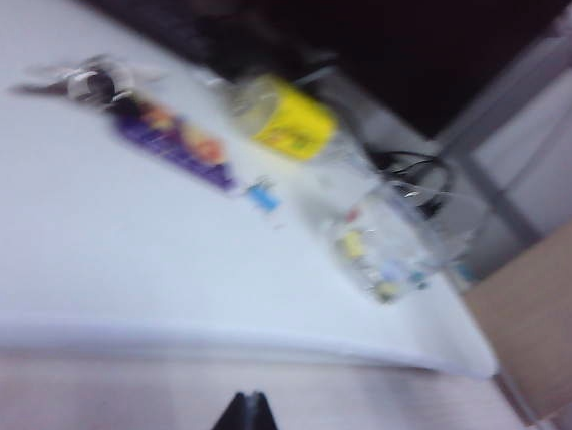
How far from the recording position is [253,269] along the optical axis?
320 mm

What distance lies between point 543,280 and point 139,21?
62.0 centimetres

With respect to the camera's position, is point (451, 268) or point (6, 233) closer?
point (6, 233)

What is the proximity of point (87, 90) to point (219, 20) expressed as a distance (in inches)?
11.09

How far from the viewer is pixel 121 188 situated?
0.28m

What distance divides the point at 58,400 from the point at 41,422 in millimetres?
14

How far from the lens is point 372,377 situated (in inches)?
17.42

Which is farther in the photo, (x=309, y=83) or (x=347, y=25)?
(x=309, y=83)

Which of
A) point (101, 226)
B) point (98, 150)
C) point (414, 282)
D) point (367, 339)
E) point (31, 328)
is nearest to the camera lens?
point (31, 328)

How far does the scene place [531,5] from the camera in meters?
0.60

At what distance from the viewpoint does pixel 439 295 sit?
55.1cm

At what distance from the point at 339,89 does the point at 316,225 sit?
1.228 feet

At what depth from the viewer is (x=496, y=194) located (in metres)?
0.87

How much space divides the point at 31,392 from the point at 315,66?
525mm

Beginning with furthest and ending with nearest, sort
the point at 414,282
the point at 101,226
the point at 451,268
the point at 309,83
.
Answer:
the point at 451,268
the point at 309,83
the point at 414,282
the point at 101,226

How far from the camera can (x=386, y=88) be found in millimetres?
639

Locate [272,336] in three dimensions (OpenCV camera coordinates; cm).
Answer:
(-0.9, 7.8, 29.1)

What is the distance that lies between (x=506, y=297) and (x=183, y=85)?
55.1cm

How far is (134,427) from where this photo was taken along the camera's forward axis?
24.8 centimetres

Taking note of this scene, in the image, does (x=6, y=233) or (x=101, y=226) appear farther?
(x=101, y=226)

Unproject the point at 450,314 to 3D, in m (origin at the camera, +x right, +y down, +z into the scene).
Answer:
(0.193, 0.118, 0.532)

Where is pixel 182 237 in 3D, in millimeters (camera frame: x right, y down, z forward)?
(-66, 14, 289)

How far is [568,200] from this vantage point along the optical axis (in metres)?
0.78
